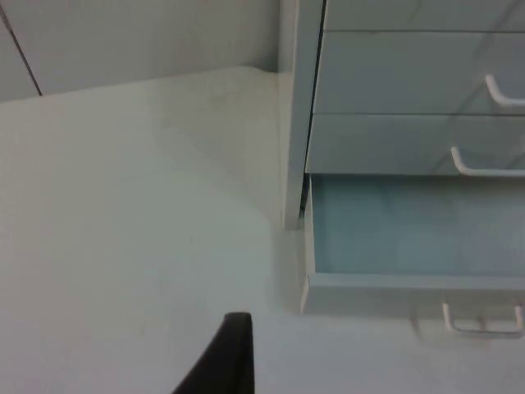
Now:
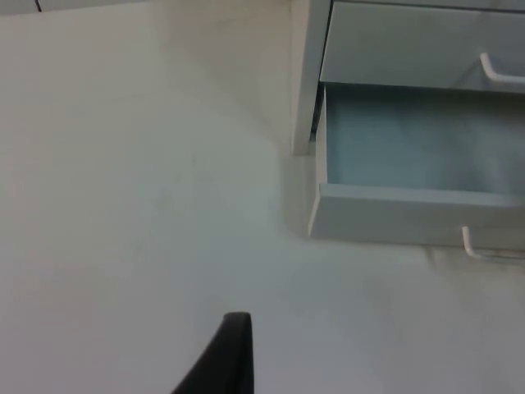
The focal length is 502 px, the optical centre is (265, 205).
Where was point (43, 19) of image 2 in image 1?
[43, 99]
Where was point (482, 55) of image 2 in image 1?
[453, 149]
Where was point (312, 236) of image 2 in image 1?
[303, 313]
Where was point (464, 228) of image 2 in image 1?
[445, 305]
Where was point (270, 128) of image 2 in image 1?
[262, 202]
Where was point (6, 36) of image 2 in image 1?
[8, 118]
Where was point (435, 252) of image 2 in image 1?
[420, 323]
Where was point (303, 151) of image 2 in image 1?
[294, 226]
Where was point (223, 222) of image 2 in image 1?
[220, 301]
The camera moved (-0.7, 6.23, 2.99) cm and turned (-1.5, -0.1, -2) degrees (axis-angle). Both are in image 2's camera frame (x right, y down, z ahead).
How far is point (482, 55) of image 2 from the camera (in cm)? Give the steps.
Same point in image 1: (453, 149)
Lens distortion: small
Corrected for the turn = (453, 149) rotated by (1.5, 0.1, 2) degrees = (457, 142)
Shift in y = 142 − 55 = 87 px
Pixels from centre = 142 − 205 = -63 px
Depth = (focal length × move down − pixels from centre × move ahead) ÷ shift = (502 × 6.23 − (-63) × 2.99) ÷ 87 = (3127.46 − (-188.37)) ÷ 87 = 3315.83 ÷ 87 = 38.1 cm
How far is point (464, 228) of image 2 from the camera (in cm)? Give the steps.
Same point in image 1: (445, 305)
Lens distortion: small
Corrected for the turn = (445, 305) rotated by (1.5, 0.1, 2) degrees = (442, 298)
Shift in y = 298 − 228 = 70 px
Pixels from centre = 298 − 205 = 93 px
Depth = (focal length × move down − pixels from centre × move ahead) ÷ shift = (502 × 6.23 − 93 × 2.99) ÷ 70 = (3127.46 − 278.07) ÷ 70 = 2849.39 ÷ 70 = 40.7 cm
